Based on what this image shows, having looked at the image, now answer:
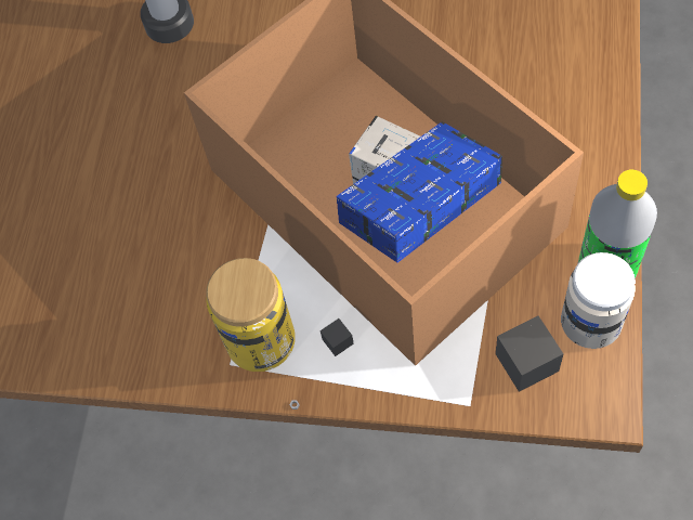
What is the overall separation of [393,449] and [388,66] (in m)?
0.738

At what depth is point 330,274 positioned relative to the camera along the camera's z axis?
129.1 centimetres

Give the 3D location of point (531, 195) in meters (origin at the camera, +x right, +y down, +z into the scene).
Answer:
(0.197, -0.069, 1.164)

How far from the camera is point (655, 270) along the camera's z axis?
1987mm

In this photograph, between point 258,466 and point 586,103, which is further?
point 258,466

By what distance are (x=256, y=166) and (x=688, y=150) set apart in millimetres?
1158

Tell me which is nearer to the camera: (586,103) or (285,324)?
(285,324)

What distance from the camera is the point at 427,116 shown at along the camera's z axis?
1.421 metres

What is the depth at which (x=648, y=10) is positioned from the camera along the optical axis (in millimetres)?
2256

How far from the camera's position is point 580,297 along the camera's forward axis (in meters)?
1.168

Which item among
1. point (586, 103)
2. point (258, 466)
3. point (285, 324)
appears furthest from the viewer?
point (258, 466)

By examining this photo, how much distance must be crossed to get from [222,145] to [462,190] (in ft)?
0.959

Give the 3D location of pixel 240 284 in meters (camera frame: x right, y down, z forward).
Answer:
(-0.114, 0.026, 1.173)

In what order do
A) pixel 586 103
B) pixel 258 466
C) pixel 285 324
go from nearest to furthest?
pixel 285 324 < pixel 586 103 < pixel 258 466

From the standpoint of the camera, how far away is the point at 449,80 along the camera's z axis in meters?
1.303

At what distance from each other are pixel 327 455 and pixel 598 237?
836 mm

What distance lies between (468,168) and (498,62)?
29.3cm

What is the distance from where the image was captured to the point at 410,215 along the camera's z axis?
117.5cm

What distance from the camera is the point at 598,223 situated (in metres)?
1.173

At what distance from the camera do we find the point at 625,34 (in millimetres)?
1460

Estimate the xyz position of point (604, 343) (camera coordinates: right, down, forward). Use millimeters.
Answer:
(295, 96, 1245)

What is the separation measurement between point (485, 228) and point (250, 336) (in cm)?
34.0
